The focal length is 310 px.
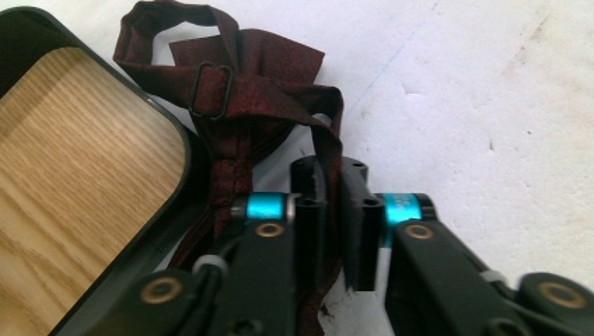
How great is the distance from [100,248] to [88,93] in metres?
0.062

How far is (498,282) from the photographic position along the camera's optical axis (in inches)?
2.23

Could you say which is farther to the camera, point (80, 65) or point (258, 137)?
point (80, 65)

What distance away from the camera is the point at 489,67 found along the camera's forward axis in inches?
4.67

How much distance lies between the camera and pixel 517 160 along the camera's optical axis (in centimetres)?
11.1

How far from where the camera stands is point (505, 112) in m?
0.115

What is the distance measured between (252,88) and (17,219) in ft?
0.355

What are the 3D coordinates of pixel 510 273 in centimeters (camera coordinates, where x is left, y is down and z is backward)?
(-7.4, 3.7, -10.5)

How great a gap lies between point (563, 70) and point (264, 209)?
0.416 feet

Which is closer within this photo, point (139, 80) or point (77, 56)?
point (139, 80)

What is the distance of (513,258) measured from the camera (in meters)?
0.106

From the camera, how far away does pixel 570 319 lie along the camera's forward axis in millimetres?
46

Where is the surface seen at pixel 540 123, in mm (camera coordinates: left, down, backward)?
(-91, -16, -113)

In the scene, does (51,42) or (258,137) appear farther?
(51,42)

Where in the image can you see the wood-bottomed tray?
[62,174]

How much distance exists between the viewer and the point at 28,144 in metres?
0.121

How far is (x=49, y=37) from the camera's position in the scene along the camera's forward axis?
0.119m

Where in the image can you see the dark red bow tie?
(245,98)

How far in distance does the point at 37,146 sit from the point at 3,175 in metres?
0.017
